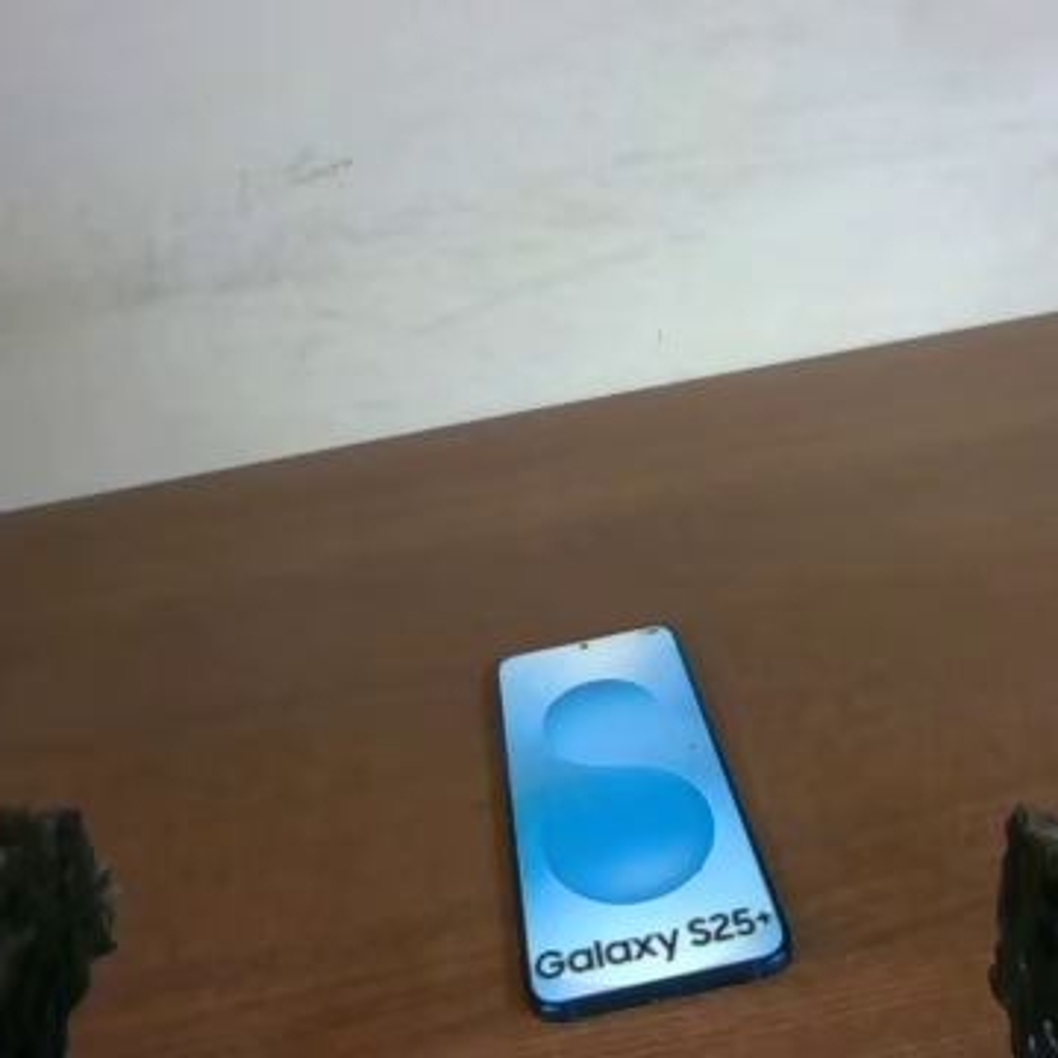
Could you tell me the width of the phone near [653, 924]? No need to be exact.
~3 in

